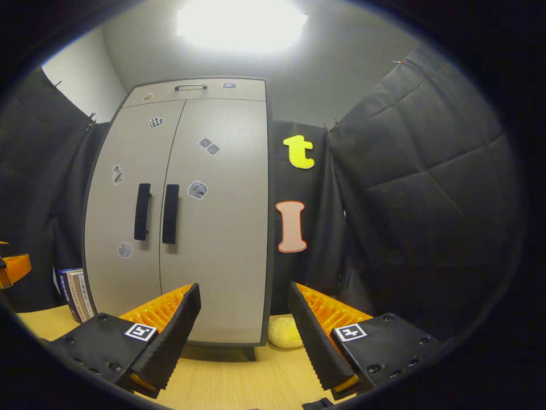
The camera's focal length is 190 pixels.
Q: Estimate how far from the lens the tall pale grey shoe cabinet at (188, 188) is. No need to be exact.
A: I'd estimate 40 centimeters.
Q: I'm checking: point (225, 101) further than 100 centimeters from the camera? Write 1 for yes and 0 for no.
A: 0
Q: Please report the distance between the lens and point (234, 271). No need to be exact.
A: Its depth is about 39 centimeters.
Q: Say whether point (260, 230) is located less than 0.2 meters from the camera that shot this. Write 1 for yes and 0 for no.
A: 0
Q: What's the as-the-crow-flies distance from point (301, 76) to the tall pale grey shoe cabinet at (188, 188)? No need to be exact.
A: About 150 centimeters, straight-line.
